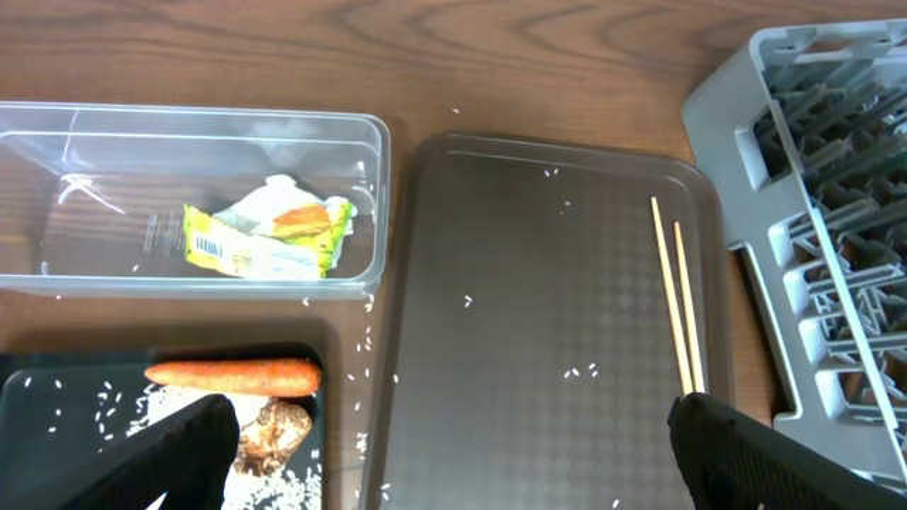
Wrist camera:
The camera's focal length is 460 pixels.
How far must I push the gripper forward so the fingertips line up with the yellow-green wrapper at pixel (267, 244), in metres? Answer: Estimated 0.251 metres.
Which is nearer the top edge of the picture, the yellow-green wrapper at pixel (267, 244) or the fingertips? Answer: The yellow-green wrapper at pixel (267, 244) is nearer the top of the picture than the fingertips.
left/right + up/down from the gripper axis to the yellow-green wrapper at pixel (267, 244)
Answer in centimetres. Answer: It's 14.6 centimetres left and 7.6 centimetres down.
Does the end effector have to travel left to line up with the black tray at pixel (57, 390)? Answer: yes
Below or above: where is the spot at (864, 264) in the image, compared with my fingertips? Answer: In the image, the spot at (864, 264) is above the fingertips.
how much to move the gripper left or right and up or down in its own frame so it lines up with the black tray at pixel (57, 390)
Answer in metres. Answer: Go 0.316 metres left and 0.182 metres down.
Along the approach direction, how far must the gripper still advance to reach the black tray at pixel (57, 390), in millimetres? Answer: About 205 millimetres, forward only.
